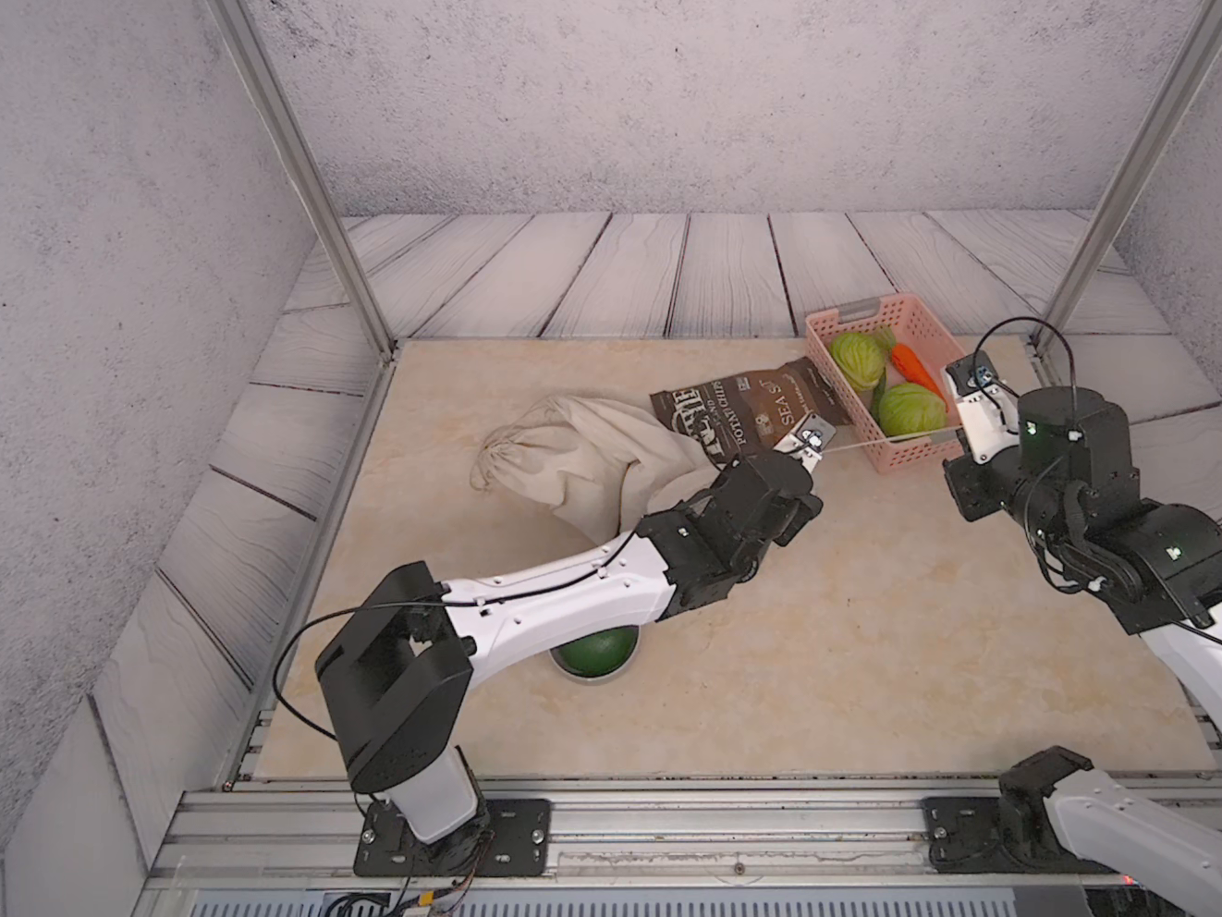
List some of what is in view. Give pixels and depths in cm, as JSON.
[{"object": "aluminium base rail", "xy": [762, 831], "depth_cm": 75.8}]
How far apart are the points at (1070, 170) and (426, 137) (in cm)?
93.3
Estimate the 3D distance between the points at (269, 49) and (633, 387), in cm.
68.5
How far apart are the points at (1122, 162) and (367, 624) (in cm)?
111.7
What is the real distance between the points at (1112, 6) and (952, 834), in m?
0.981
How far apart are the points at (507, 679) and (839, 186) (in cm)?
82.2
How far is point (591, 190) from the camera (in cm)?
105.5
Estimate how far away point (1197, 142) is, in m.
0.913
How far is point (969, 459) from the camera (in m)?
0.609
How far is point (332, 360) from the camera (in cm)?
111.3
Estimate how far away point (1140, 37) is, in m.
0.888
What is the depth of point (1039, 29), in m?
0.880
